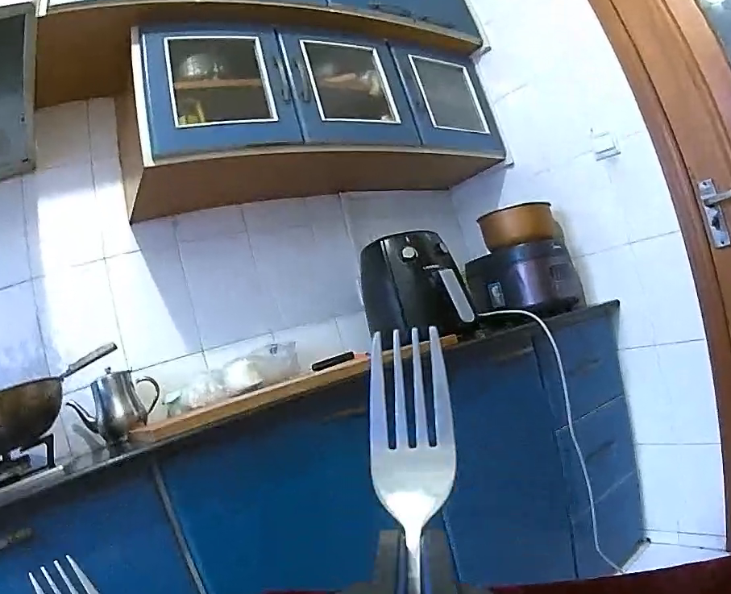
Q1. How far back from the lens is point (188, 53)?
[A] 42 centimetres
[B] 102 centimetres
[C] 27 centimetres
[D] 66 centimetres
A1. B

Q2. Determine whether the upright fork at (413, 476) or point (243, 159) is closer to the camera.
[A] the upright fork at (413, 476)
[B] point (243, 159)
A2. A

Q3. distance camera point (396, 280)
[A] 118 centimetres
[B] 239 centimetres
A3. A

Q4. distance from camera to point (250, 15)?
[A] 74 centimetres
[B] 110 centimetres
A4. B

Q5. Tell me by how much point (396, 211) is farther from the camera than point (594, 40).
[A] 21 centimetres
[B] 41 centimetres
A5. B

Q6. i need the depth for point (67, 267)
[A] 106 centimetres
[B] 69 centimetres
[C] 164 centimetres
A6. A

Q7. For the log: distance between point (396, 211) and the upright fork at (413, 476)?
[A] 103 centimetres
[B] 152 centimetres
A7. B

